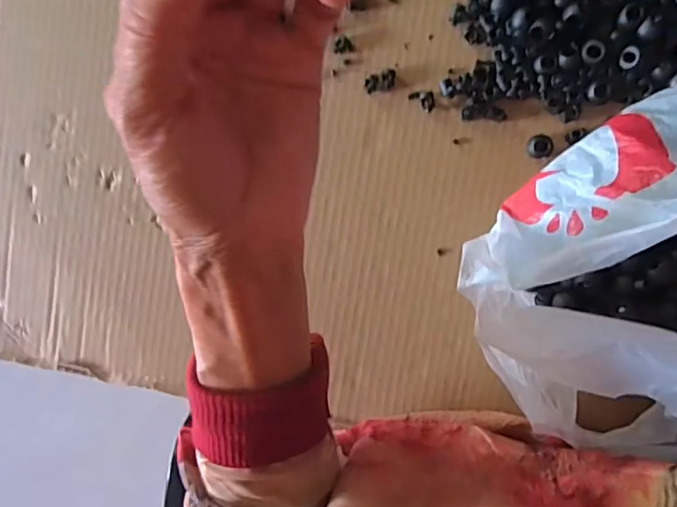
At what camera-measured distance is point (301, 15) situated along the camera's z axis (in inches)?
7.81

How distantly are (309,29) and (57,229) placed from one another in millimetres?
274

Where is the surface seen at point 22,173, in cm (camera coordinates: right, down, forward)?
(-22.4, -5.7, 38.7)

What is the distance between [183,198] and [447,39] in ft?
0.778

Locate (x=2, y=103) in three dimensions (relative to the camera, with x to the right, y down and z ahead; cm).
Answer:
(-23.5, -10.5, 38.2)

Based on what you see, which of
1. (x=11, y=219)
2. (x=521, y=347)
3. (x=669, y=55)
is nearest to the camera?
(x=521, y=347)

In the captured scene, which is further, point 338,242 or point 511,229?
point 338,242

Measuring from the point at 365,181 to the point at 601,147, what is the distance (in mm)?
143

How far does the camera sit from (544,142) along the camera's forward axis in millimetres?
338

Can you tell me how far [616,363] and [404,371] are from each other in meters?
0.138

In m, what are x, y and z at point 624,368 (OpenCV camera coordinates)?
(0.146, 0.059, 0.277)

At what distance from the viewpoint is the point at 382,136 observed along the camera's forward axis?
35.8 cm

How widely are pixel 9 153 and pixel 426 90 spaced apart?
293mm

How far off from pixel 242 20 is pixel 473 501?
27.0cm

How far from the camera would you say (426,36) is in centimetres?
34.8

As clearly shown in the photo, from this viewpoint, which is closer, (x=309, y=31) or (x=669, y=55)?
(x=309, y=31)

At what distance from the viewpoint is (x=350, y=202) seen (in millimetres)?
365

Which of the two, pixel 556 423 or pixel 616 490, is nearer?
pixel 616 490

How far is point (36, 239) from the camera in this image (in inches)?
15.31

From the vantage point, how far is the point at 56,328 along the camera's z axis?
0.394 m

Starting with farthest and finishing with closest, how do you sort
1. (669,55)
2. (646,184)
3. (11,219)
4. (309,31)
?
(11,219)
(669,55)
(646,184)
(309,31)

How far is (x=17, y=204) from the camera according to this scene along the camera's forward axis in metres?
0.388

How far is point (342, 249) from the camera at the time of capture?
0.367 meters
